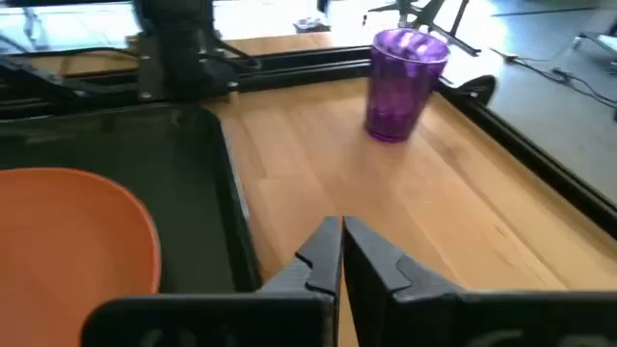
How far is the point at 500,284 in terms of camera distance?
27.3 cm

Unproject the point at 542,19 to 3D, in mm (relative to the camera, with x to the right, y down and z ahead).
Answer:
(2691, -1824, 3679)

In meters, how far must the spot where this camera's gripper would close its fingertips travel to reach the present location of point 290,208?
0.207

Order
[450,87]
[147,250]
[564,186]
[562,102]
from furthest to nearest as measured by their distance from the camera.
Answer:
[562,102] → [450,87] → [564,186] → [147,250]

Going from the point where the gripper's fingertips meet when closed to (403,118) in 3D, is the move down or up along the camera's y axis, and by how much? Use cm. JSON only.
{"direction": "up", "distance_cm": 8.7}

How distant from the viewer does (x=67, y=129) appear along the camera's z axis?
0.357 m

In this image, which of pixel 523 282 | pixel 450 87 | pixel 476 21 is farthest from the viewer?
pixel 476 21

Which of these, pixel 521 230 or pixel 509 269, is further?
pixel 521 230

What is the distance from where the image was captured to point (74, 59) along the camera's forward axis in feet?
1.548

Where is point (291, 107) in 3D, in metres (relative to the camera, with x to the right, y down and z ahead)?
(-0.031, -0.094, 0.441)

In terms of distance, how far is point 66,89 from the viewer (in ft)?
1.206

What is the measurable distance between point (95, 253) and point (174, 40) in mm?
257

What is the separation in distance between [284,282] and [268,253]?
0.725 feet

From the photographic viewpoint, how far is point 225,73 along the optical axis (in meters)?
0.432

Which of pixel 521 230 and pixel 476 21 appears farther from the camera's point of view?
pixel 476 21

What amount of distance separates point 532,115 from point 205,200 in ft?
8.311

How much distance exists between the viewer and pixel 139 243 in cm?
23.8

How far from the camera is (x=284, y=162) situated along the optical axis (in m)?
0.360

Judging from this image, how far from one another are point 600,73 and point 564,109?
3.002 feet

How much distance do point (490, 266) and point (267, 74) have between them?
0.375 m

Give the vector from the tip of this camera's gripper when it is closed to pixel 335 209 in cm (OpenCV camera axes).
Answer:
(1.1, 1.7, 20.8)

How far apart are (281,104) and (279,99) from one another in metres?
0.012

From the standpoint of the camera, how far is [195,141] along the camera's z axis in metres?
0.366

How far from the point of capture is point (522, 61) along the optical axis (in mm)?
2809

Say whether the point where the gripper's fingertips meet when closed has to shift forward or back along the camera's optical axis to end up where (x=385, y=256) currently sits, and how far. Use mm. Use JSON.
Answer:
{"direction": "back", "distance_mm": 35}

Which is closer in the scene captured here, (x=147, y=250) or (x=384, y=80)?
(x=147, y=250)

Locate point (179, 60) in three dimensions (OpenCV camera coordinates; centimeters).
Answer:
(-16.6, -14.2, 38.9)
